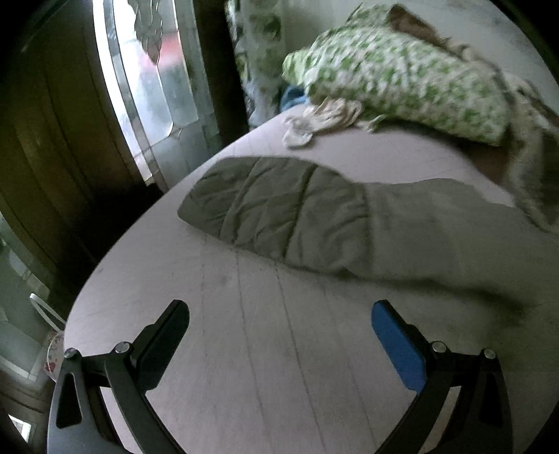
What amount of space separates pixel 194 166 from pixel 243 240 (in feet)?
2.169

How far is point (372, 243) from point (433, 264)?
0.158ft

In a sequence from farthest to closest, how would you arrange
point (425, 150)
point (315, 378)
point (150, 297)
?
1. point (425, 150)
2. point (150, 297)
3. point (315, 378)

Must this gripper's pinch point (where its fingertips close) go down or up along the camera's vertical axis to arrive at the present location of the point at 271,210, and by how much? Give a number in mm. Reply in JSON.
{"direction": "up", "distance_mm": 61}

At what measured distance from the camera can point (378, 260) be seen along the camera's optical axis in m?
0.137

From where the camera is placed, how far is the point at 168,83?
0.493 metres

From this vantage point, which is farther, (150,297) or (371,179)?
(371,179)

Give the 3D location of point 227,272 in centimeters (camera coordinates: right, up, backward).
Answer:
(-4.4, -2.9, -18.1)

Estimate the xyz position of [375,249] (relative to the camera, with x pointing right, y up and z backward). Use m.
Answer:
(0.068, -0.007, -0.143)

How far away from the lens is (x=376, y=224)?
0.511 ft

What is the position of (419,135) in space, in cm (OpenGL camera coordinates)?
(32.7, 24.4, -38.0)

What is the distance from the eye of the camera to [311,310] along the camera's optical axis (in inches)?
5.96

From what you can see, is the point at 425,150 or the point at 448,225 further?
the point at 425,150

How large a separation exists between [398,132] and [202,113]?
0.649 metres

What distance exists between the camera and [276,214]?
0.189m

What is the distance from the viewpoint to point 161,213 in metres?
0.259

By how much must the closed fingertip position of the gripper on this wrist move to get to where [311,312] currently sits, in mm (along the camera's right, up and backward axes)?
(24, -19, -20)

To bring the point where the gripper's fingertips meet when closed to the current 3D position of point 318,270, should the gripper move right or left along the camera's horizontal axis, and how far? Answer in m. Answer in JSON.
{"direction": "right", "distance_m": 0.031}

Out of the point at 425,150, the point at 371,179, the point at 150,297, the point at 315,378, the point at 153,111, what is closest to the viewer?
the point at 315,378

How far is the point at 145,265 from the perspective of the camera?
0.656ft

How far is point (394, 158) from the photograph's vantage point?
312 millimetres

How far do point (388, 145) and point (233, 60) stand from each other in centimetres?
68.8

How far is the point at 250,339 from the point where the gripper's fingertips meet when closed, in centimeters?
4.2

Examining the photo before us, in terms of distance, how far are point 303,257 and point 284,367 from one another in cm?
8.3

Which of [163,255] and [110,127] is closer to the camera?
[163,255]

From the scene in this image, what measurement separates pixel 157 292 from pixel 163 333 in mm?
116

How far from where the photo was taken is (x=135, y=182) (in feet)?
1.742
